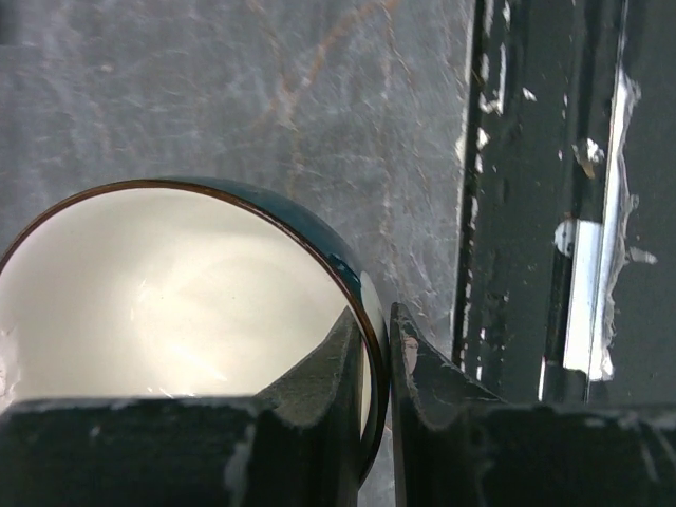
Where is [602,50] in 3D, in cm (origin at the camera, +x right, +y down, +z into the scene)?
(11.8, -9.1, 19.2)

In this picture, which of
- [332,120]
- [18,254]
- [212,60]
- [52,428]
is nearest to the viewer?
[52,428]

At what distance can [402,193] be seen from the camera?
0.761ft

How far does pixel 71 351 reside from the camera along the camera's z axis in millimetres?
158

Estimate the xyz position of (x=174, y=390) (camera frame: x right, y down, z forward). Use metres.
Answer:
(-0.061, 0.052, 0.179)

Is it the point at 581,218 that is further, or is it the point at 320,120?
the point at 320,120

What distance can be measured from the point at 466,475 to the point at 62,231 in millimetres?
138

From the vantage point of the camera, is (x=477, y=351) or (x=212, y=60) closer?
(x=477, y=351)

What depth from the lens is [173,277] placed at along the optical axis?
0.559ft

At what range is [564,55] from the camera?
19.8cm

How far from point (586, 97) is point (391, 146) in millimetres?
94

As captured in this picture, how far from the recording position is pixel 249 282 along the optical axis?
6.81 inches

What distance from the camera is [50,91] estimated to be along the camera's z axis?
31.7cm

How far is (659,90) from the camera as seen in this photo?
183 mm

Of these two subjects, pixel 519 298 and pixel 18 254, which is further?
pixel 519 298

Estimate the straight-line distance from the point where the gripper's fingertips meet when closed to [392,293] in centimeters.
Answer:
9.0

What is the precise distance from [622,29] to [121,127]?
28.1 centimetres

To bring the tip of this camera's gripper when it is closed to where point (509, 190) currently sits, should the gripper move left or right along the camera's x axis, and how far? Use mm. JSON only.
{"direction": "right", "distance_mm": 70}

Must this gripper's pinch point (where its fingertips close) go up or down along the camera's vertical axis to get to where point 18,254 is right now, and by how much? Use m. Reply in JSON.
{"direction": "up", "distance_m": 0.019}

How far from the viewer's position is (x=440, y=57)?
22.1 cm

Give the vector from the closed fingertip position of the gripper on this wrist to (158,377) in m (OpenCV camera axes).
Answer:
(-0.079, 0.028, 0.029)

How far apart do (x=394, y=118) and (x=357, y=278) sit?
13.2 centimetres

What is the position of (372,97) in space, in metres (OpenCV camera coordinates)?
(0.018, -0.081, 0.235)

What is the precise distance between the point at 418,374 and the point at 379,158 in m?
0.166

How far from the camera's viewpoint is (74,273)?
0.149 meters

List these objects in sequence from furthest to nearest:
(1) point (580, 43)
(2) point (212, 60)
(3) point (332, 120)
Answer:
(2) point (212, 60) → (3) point (332, 120) → (1) point (580, 43)

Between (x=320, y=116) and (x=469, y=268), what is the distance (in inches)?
4.43
